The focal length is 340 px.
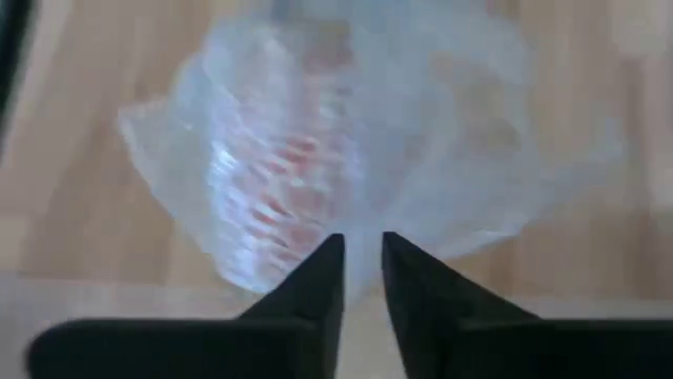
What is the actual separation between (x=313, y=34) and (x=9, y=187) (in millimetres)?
189

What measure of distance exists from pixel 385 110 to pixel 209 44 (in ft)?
0.372

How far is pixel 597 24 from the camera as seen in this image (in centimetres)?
24.9

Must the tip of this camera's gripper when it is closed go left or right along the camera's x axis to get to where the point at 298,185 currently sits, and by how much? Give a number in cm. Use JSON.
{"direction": "left", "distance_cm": 3.3}

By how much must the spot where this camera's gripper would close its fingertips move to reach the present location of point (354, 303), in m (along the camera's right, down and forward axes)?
(0.000, 0.046, 0.086)

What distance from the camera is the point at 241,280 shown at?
187mm

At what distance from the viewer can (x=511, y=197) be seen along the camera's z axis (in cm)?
21.9

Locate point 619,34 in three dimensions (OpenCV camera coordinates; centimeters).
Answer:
(21.0, -11.6, 25.1)

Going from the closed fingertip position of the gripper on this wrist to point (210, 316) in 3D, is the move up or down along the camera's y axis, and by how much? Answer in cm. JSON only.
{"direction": "down", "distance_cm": 4.9}

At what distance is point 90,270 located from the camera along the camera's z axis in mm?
178

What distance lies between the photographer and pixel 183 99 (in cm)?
19.7

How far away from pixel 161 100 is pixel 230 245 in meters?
0.093

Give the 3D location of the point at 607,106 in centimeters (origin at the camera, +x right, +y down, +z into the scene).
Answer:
(19.2, -6.0, 24.0)

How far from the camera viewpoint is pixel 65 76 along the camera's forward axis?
0.190 m

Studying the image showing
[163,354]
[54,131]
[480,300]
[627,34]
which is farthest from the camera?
[627,34]

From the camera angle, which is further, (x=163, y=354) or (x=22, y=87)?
(x=22, y=87)

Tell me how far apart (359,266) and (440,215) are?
0.060m

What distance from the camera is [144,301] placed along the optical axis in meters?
0.179

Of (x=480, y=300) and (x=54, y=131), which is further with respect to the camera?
(x=54, y=131)

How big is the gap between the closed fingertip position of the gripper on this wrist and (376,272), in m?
0.095

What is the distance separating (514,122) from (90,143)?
259 millimetres

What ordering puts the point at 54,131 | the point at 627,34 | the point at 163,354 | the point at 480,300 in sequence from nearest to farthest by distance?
the point at 163,354 → the point at 480,300 → the point at 54,131 → the point at 627,34

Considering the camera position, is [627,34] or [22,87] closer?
[22,87]

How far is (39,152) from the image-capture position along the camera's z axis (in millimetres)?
183

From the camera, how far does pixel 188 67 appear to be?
200 mm

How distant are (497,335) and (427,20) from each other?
231mm

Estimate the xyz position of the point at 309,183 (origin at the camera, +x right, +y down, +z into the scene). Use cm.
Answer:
(-1.6, -0.4, 19.9)
